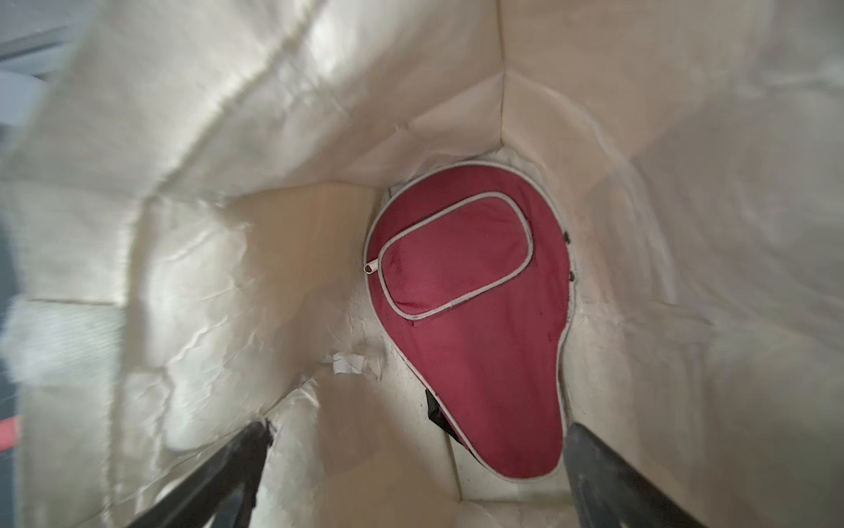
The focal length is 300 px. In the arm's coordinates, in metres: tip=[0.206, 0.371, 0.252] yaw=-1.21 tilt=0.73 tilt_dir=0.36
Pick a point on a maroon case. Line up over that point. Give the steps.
Maroon case: at (471, 319)
Spot straight below the gripper: (413, 379)
Error right in the image ≈ 0.053 m
Error up in the image ≈ 0.054 m
Image right, in the arm's axes = (cos(yaw), sin(yaw)) = (cos(-1.21), sin(-1.21)) = (0.353, -0.936)
Image up, in the arm's axes = (-sin(yaw), cos(yaw)) = (0.936, 0.353)
Move = error right × image right + error up × image up = 0.053 × (0.353, -0.936) + 0.054 × (0.936, 0.353) = (0.069, -0.031) m
Goal = tip + move = (0.206, 0.371) + (0.069, -0.031) = (0.275, 0.340) m
Length of the move = √(0.069² + (-0.031)²) = 0.076 m
Lined up before moving (within 0.02 m)? 0.076 ≥ 0.02, so no
